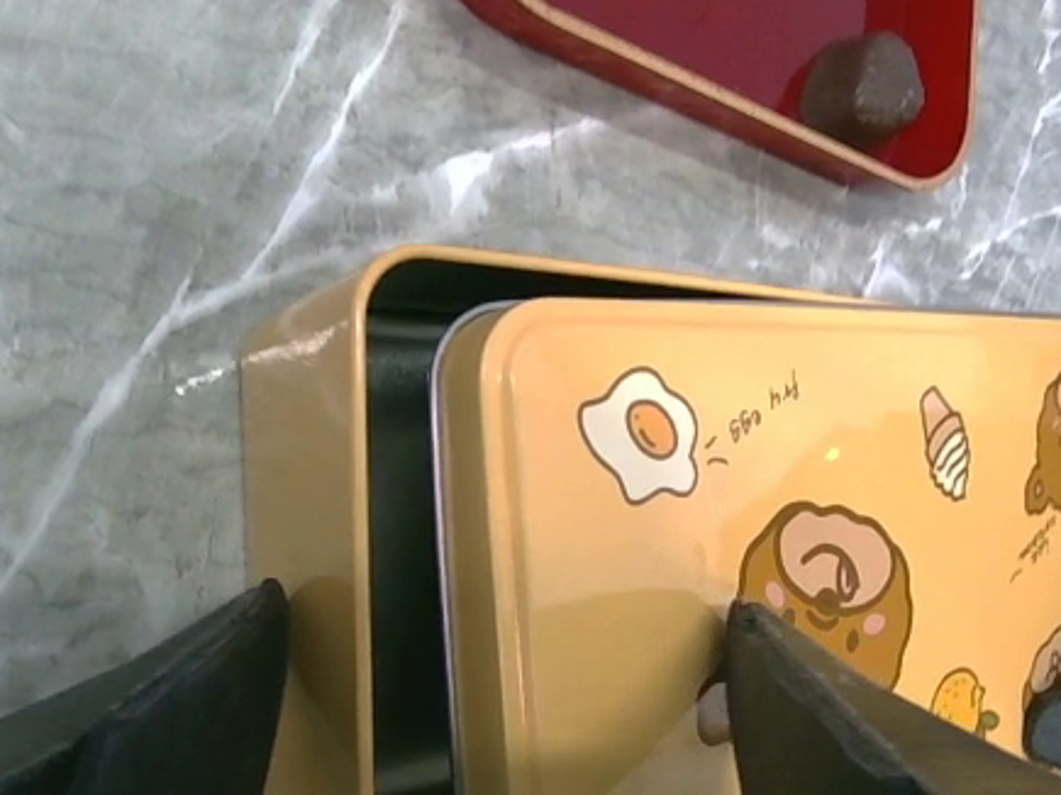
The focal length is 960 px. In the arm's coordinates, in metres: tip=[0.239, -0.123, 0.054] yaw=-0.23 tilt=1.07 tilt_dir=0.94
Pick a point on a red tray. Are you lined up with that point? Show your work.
Red tray: pixel (706, 10)
Going straight down, the gripper lands at: (510, 616)
Error right in the image ≈ 0.078 m
Error up in the image ≈ 0.142 m
Image right, in the arm's axes = (cos(yaw), sin(yaw)) = (cos(-0.23), sin(-0.23)) = (0.974, -0.228)
Image up, in the arm's axes = (-sin(yaw), cos(yaw)) = (0.228, 0.974)
Move = error right × image right + error up × image up = 0.078 × (0.974, -0.228) + 0.142 × (0.228, 0.974) = (0.108, 0.121) m
Target = tip + move = (0.239, -0.123) + (0.108, 0.121) = (0.347, -0.002) m
Length of the move = √(0.108² + 0.121²) = 0.162 m
Lined up (within 0.02 m)? 0.162 ≥ 0.02, so no
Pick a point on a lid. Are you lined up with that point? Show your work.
Lid: pixel (906, 479)
Going straight down, the gripper lands at: (510, 616)
Error right in the image ≈ 0.077 m
Error up in the image ≈ 0.025 m
Image right, in the arm's axes = (cos(yaw), sin(yaw)) = (cos(-0.23), sin(-0.23)) = (0.974, -0.228)
Image up, in the arm's axes = (-sin(yaw), cos(yaw)) = (0.228, 0.974)
Move = error right × image right + error up × image up = 0.077 × (0.974, -0.228) + 0.025 × (0.228, 0.974) = (0.081, 0.007) m
Target = tip + move = (0.239, -0.123) + (0.081, 0.007) = (0.320, -0.116) m
Length of the move = √(0.081² + 0.007²) = 0.081 m
Lined up (within 0.02 m)? 0.081 ≥ 0.02, so no
